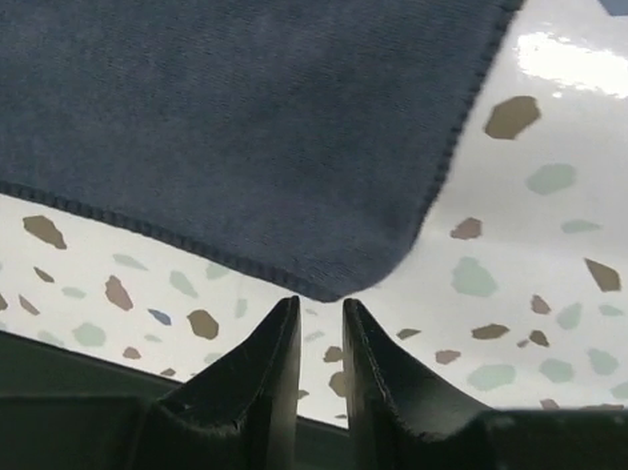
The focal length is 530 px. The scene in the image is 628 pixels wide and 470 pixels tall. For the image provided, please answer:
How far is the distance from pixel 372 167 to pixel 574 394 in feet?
0.45

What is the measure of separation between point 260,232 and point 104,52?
78mm

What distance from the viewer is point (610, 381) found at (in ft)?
0.68

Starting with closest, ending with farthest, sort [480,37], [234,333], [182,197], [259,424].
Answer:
[259,424]
[480,37]
[182,197]
[234,333]

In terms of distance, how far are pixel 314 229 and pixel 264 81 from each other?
5.6 centimetres

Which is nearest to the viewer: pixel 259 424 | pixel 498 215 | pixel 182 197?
pixel 259 424

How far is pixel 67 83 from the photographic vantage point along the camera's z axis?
173 mm

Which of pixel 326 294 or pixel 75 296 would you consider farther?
pixel 75 296

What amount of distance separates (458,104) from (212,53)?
74mm

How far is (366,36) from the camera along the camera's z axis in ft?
0.47

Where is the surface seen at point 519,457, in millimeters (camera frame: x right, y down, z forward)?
(12, 13, 31)

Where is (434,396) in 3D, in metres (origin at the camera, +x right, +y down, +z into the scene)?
(0.018, 0.024, 0.078)

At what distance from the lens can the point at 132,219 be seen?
8.09 inches

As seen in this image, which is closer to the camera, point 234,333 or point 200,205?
point 200,205

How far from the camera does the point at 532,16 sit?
13.5cm

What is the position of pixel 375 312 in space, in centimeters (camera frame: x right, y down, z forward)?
(2.5, 3.1, 21.1)

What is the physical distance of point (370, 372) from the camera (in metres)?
0.09

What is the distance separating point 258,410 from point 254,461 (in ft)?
0.06

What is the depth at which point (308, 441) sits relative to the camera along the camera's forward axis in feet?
0.91

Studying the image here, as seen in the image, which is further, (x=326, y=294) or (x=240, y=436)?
(x=326, y=294)

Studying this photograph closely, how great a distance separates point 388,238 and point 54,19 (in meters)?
0.13

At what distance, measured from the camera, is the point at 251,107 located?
0.541 ft

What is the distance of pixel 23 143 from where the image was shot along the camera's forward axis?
193 millimetres
